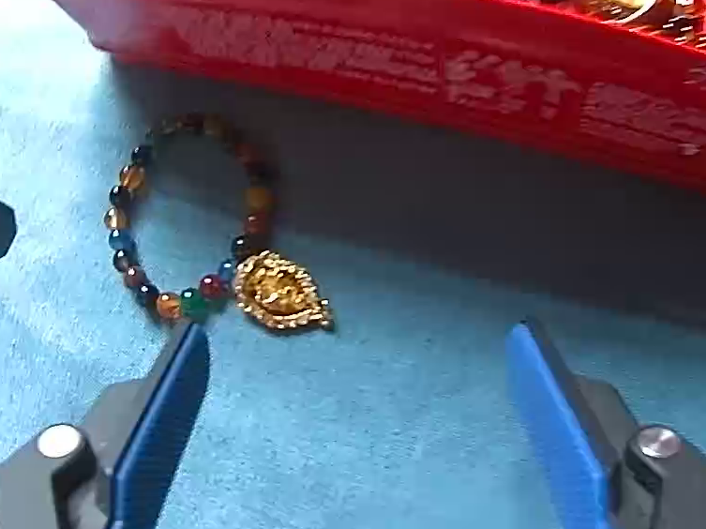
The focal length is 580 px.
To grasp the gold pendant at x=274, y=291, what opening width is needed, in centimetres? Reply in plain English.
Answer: Something like 2.0 centimetres.
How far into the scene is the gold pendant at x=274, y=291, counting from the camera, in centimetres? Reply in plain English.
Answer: 16.2 centimetres.
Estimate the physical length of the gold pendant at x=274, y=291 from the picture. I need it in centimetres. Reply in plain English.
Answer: 3.2 centimetres.
